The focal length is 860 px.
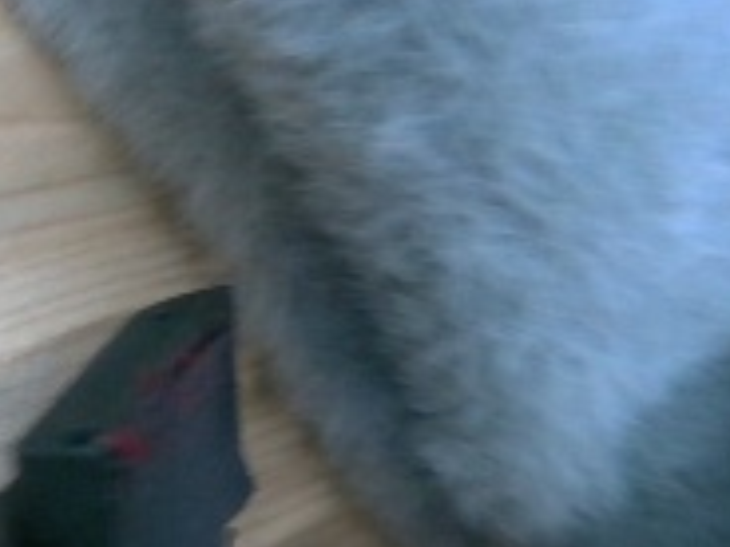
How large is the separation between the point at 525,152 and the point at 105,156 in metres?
0.067

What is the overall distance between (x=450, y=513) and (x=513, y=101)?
0.044m

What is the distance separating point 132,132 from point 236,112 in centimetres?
2.2

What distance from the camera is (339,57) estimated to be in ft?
0.272

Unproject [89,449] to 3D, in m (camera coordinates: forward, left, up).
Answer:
(0.063, 0.020, -0.013)

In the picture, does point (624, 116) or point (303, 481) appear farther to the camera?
point (303, 481)

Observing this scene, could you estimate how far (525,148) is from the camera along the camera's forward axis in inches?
3.25

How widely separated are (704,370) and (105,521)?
58 mm

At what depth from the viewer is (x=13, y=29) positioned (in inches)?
5.10

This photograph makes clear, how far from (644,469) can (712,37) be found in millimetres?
45

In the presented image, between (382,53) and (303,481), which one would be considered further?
(303,481)

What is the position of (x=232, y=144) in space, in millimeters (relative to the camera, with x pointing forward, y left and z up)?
(98, 15, 14)

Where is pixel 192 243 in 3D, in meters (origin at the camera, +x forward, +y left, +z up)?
(0.123, 0.024, 0.004)

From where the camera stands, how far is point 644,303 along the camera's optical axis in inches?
3.29

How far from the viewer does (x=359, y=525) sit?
0.113m

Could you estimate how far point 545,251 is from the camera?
0.083 metres

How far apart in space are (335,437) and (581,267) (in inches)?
1.42

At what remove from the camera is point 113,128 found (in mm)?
125

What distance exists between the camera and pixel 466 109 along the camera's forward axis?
0.082 m

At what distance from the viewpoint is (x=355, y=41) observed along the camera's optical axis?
83mm

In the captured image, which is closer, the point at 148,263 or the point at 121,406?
the point at 121,406
